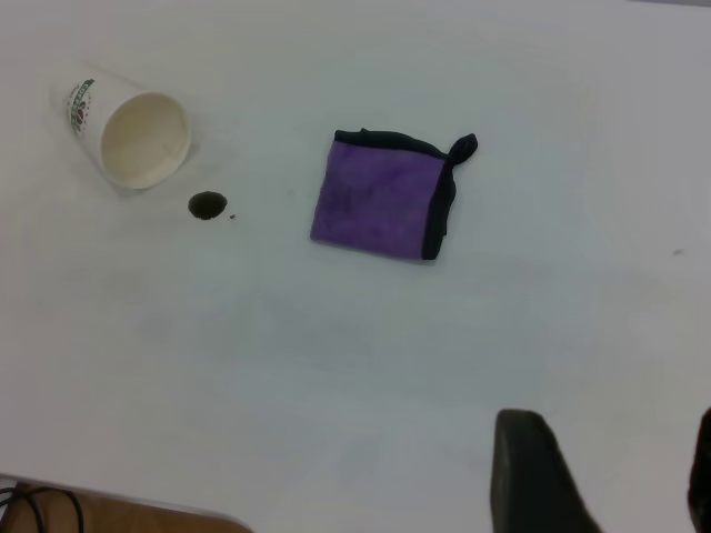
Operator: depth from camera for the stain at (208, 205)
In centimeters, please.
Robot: The stain at (208, 205) is at a depth of 59.8cm.
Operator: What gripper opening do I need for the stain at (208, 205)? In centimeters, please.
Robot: The physical width of the stain at (208, 205) comes out to 3.0cm.
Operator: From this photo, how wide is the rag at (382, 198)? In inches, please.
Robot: The rag at (382, 198) measures 4.6in across.
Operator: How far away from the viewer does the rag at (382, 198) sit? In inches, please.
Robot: From the viewpoint of this photo, the rag at (382, 198) is 22.9in away.
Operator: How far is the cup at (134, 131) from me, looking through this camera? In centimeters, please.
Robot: The z-distance from the camera to the cup at (134, 131) is 60.9cm.
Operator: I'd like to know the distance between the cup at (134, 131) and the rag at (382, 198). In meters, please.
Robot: The actual distance between the cup at (134, 131) and the rag at (382, 198) is close to 0.231m.
